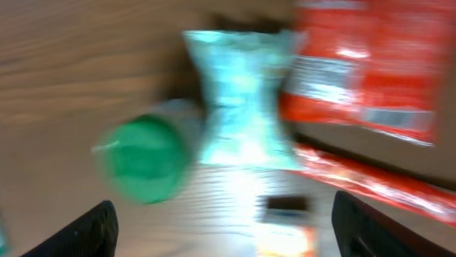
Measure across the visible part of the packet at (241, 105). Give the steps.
Real size: about 11.3 cm
Opposite edges: (237, 32), (245, 165)
Apparent size = sqrt((245 - 237)^2 + (165 - 32)^2) = 133 px
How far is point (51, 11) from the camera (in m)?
0.276
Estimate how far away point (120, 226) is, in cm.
33.7
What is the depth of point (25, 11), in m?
0.284
